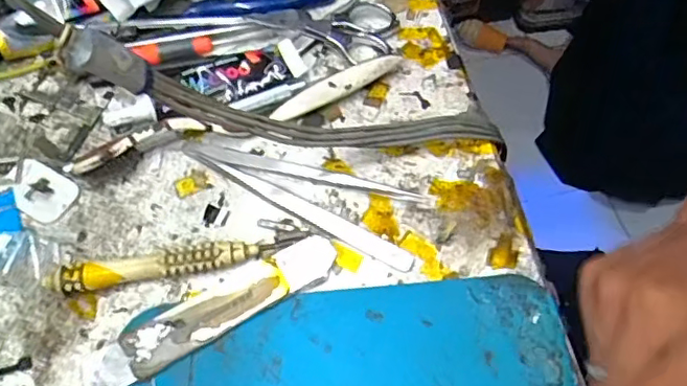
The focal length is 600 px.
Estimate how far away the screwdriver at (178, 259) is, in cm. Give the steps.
Opposite edges: (46, 279), (300, 240)
True size across the view ≈ 12.1 cm
Apparent size = √((300 − 46)² + (279 − 240)²) = 257 px
Depth = focal length × true size ÷ apparent size = 600 × 12.1 ÷ 257 = 28.2 cm
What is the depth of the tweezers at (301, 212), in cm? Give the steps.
Opposite edges: (190, 144), (412, 270)
True size across the view ≈ 13.3 cm
Apparent size = √((412 − 190)² + (270 − 144)²) = 255 px
Depth = focal length × true size ÷ apparent size = 600 × 13.3 ÷ 255 = 31.3 cm
